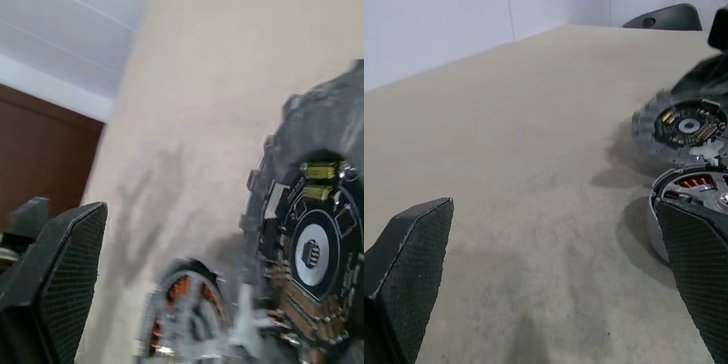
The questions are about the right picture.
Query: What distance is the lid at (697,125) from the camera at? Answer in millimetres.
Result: 232 millimetres
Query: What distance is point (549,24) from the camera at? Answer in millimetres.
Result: 883 millimetres
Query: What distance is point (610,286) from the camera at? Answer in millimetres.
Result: 190 millimetres
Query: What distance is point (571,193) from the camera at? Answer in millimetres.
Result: 264 millimetres
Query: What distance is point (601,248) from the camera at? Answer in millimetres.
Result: 214 millimetres
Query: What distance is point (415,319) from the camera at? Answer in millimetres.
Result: 70 millimetres
